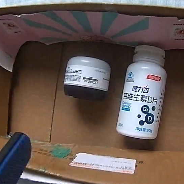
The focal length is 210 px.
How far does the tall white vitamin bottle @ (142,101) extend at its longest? The maximum extent of the tall white vitamin bottle @ (142,101) is roughly 4.2 inches.
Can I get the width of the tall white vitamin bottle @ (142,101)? From the image, the width of the tall white vitamin bottle @ (142,101) is estimated at 1.8 inches.
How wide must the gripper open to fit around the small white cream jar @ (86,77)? Measured across, the small white cream jar @ (86,77) comes to 2.1 inches.
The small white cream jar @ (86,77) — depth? In camera coordinates, the small white cream jar @ (86,77) has a depth of 9.2 inches.
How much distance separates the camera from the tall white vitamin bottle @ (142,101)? The distance between the lens and the tall white vitamin bottle @ (142,101) is 8.7 inches.
